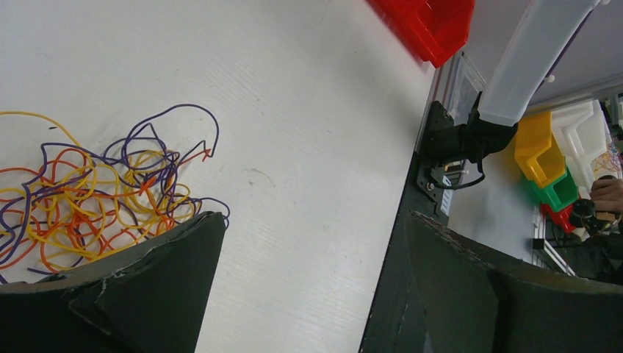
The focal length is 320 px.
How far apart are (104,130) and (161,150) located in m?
0.049

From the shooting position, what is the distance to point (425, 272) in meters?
0.121

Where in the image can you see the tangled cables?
(95, 198)

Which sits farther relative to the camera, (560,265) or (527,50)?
(560,265)

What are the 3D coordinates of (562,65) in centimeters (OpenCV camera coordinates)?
(54.0, -25.1, 69.0)

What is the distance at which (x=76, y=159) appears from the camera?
260mm

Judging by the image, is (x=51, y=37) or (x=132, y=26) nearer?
(x=51, y=37)

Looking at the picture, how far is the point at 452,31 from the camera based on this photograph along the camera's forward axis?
61.2 cm

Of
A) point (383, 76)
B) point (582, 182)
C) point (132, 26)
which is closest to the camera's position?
point (132, 26)

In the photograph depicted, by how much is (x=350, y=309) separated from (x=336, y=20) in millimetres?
416

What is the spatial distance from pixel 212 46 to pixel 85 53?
0.398ft

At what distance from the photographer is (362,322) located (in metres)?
0.421

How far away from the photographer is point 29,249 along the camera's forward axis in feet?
0.750

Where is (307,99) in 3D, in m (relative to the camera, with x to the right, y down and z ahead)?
(-0.011, -0.107, 0.423)

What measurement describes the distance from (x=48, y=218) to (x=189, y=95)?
0.532 feet

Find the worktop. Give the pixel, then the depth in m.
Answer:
[294,110], 0.408 m

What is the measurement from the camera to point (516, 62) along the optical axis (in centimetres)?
38.2

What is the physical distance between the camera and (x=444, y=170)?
60.0 cm

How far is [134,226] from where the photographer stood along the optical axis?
0.898ft
